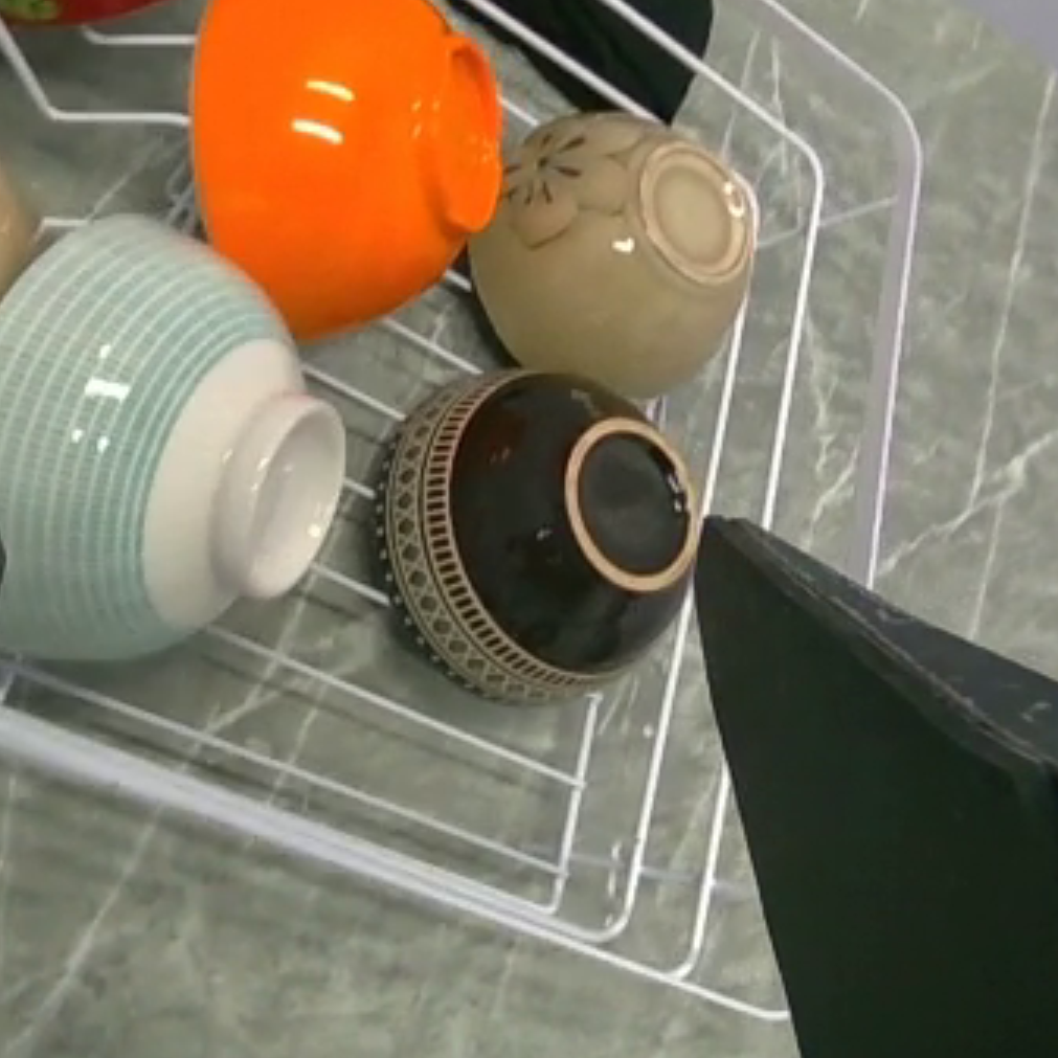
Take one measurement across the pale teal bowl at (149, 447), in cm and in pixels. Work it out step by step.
Actual size: about 9.0 cm
Edge pixels: (38, 258), (209, 619)
Size in the image = sqrt((209 - 38)^2 + (619 - 258)^2) = 399 px
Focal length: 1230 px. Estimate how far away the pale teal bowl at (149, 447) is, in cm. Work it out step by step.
Distance = focal length * actual size / size in the image = 1230 * 9.0 / 399 = 27.7 cm
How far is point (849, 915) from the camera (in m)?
0.10
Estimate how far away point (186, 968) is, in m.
0.35
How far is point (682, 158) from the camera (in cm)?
42.4
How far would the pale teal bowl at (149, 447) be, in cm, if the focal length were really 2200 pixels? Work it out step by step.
Distance = focal length * actual size / size in the image = 2200 * 9.0 / 399 = 49.6 cm
